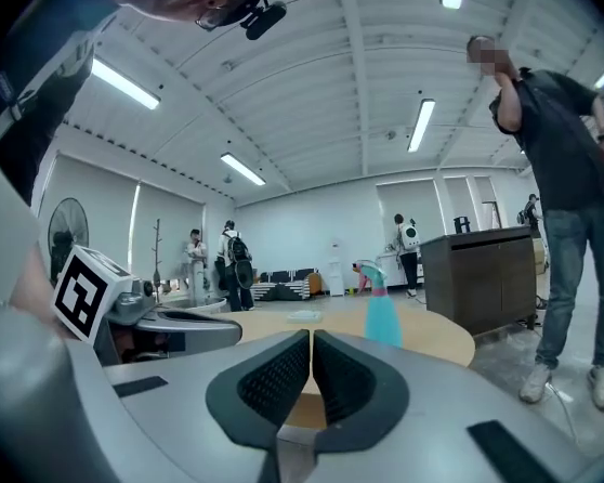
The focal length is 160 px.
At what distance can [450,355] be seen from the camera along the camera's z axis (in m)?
0.193

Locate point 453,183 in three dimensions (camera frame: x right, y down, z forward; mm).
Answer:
(3677, -1495, 2984)

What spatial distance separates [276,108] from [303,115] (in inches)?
15.93

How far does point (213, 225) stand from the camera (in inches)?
157.11

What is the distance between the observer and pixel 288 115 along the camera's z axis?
2.092m

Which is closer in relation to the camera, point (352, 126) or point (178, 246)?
point (352, 126)

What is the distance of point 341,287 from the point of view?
126.05 inches

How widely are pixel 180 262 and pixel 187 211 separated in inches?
47.27

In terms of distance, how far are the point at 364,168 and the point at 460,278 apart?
314.7cm

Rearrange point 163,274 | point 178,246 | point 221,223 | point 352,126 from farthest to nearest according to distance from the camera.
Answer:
point 221,223 > point 178,246 > point 163,274 > point 352,126

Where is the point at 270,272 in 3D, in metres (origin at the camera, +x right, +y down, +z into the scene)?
(-0.817, 0.779, 4.085)

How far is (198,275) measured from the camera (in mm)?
2999

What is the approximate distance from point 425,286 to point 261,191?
4323 mm

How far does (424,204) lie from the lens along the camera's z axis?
10.506 ft

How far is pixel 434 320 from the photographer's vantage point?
1.200ft

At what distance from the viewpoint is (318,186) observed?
4.025 meters

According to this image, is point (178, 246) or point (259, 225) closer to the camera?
point (178, 246)

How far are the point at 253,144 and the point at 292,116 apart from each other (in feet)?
2.840

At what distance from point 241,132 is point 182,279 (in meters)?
3.114

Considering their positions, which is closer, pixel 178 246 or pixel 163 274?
pixel 163 274

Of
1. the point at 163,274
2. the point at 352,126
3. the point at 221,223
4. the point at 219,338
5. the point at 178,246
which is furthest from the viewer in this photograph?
the point at 221,223

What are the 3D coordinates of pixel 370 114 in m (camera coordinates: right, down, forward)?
(1.014, -1.980, 2.042)

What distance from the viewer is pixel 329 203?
3.873 m
